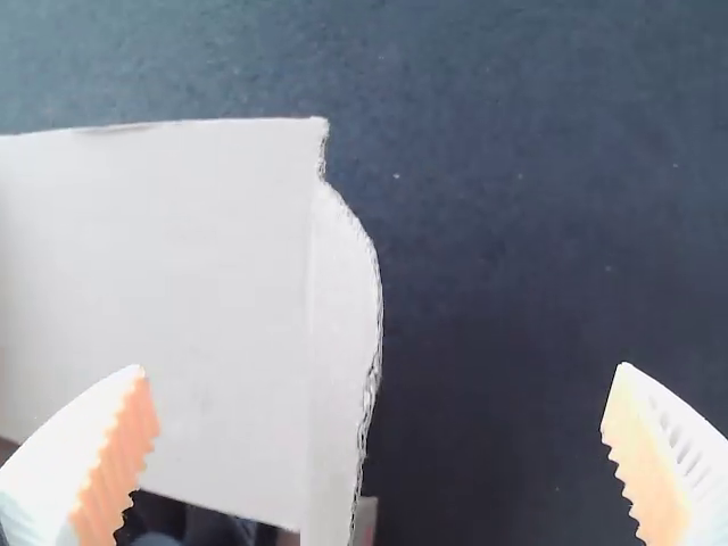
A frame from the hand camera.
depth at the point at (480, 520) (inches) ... 10.4
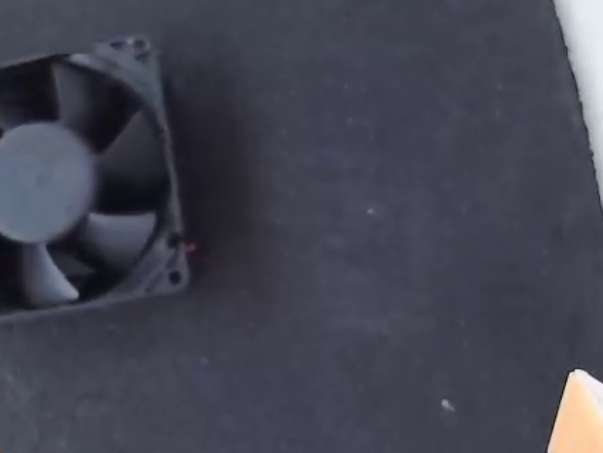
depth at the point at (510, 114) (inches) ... 11.8
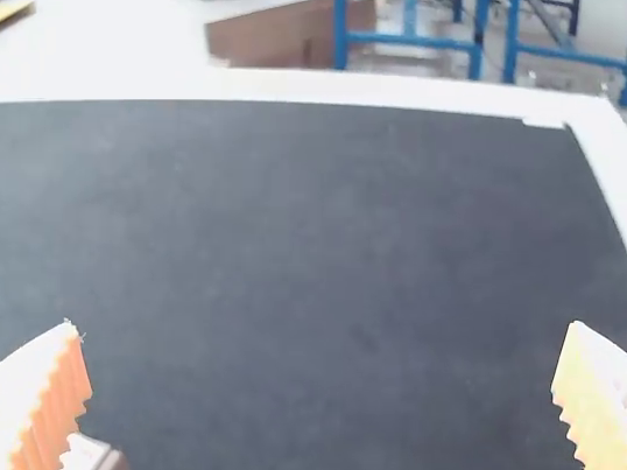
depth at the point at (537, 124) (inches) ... 35.5
